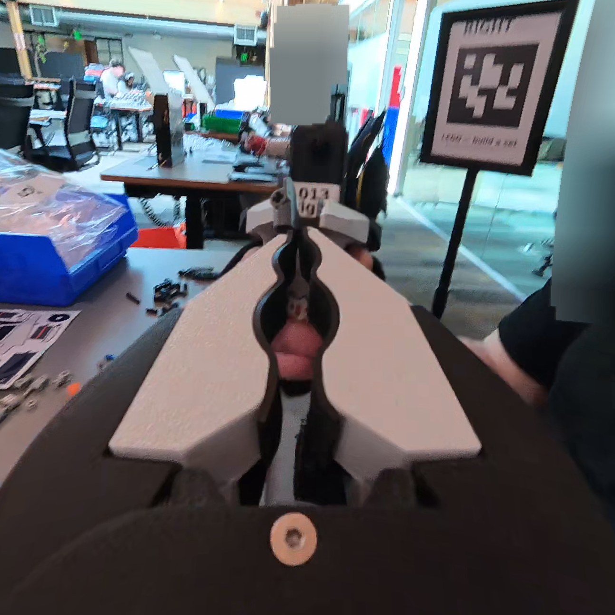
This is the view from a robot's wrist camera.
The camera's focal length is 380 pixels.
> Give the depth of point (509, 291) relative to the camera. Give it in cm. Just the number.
244.3
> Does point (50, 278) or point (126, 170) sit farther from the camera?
point (126, 170)
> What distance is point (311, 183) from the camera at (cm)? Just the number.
29.4
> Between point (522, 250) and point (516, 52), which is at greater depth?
point (522, 250)
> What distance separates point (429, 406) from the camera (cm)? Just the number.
7.3
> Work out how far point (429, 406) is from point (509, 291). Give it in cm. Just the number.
268.0
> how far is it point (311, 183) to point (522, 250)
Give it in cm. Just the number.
334.4
